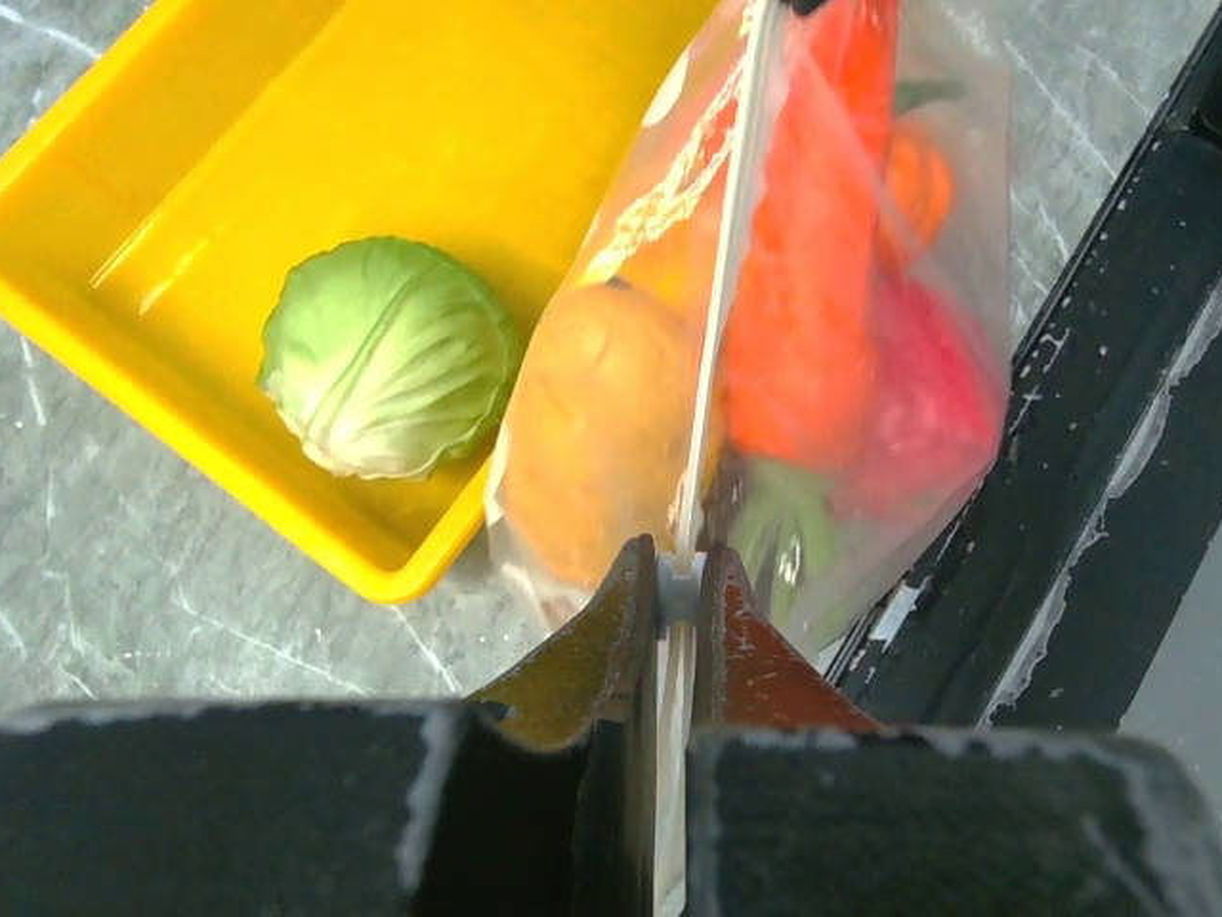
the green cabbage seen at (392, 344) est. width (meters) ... 0.091
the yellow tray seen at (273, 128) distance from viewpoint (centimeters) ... 40.0
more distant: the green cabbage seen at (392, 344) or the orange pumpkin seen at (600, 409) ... green cabbage
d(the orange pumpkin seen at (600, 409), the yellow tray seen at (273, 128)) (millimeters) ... 333
